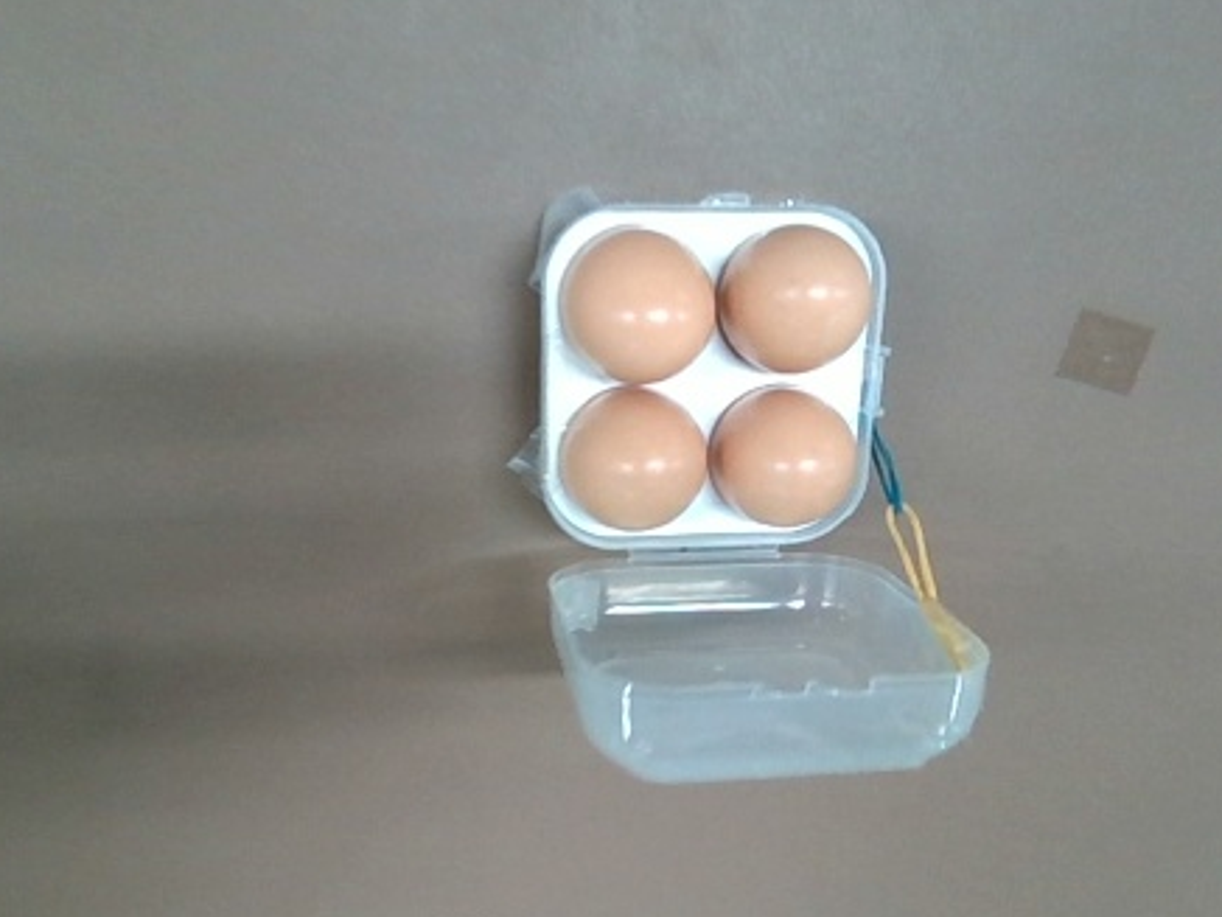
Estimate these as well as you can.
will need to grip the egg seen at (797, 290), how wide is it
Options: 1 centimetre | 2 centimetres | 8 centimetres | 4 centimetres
4 centimetres
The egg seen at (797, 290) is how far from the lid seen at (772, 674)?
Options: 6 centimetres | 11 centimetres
11 centimetres
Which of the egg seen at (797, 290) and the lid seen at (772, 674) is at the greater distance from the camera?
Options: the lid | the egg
the egg
